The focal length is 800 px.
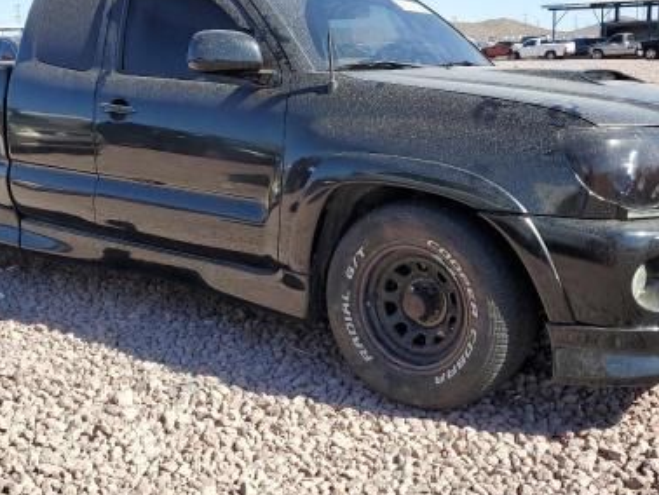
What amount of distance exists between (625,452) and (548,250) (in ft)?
2.54

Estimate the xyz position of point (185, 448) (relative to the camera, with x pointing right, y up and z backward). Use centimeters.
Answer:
(-52, -73, -293)

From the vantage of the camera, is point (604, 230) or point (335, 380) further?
point (335, 380)

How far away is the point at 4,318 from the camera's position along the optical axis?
4.17m

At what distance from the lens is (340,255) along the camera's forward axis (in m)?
3.28

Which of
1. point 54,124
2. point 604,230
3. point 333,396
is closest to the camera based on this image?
point 604,230

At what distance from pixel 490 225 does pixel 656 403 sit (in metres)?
1.02

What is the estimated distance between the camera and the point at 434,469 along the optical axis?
282 centimetres

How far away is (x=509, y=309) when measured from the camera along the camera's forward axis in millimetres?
2958

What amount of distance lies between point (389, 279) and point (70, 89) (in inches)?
79.6

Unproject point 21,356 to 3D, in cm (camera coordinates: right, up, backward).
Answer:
(-142, -50, -369)

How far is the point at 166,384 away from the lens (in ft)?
11.2

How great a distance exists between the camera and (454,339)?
10.2ft

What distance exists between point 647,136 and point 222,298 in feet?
7.05

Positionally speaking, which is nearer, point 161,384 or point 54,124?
point 161,384

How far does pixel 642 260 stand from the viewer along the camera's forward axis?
275 cm

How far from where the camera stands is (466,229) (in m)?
3.00

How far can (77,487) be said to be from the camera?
8.79 feet

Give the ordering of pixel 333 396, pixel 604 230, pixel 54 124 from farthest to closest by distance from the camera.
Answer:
pixel 54 124 → pixel 333 396 → pixel 604 230

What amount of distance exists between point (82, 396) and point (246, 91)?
4.80 feet

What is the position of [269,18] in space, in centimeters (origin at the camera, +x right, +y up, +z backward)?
(-27, 102, -351)

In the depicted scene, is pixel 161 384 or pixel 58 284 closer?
pixel 161 384

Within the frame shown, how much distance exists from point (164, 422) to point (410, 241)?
1.17 meters
